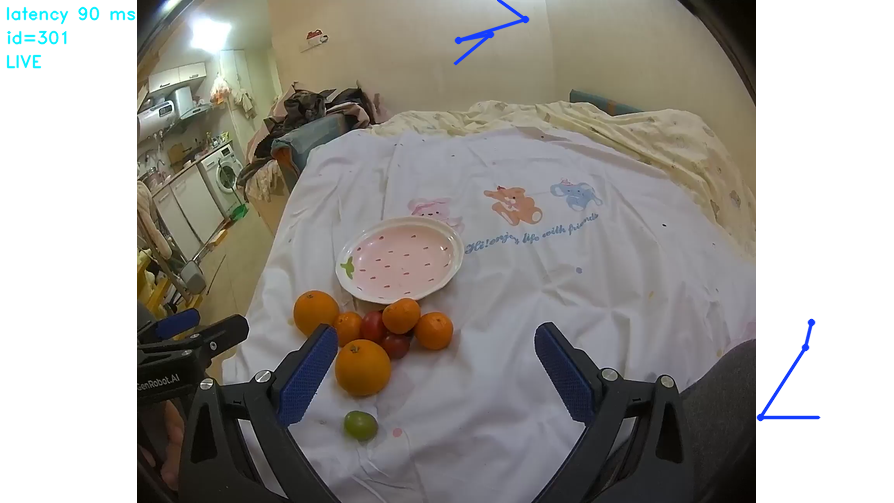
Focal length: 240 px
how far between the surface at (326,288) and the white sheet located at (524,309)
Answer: 28 cm
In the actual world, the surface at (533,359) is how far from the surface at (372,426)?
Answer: 18 cm
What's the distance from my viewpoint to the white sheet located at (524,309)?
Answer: 28 cm
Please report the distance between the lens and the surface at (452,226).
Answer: 42 cm
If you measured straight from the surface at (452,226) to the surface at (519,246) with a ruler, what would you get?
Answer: 13 cm
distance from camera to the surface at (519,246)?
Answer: 37 cm
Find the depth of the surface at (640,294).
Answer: 25 cm
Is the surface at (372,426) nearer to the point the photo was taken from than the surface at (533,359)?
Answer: yes
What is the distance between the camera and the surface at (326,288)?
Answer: 34 cm
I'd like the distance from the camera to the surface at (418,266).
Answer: 37 cm
